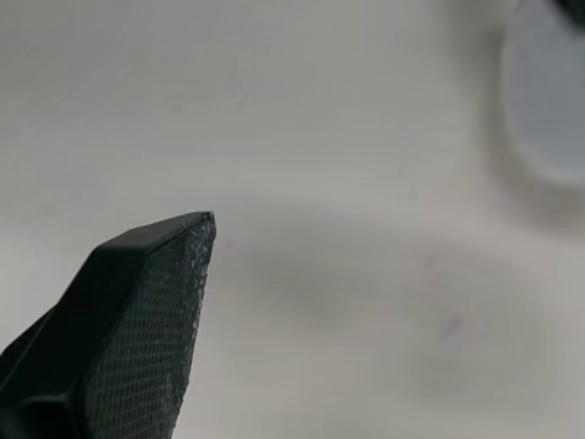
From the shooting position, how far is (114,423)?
6.6cm

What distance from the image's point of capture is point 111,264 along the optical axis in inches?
2.94

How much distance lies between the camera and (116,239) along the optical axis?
0.08 metres

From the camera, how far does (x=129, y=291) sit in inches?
2.75

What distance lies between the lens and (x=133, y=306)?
0.07 meters

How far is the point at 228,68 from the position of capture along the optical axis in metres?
0.20

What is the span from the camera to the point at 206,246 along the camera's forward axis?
103 mm

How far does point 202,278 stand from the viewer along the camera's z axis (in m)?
0.10

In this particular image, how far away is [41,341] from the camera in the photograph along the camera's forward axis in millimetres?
65

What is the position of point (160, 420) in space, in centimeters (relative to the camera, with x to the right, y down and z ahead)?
(-1.7, 2.7, 8.0)

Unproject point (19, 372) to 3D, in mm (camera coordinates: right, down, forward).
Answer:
(-28, 16, 63)
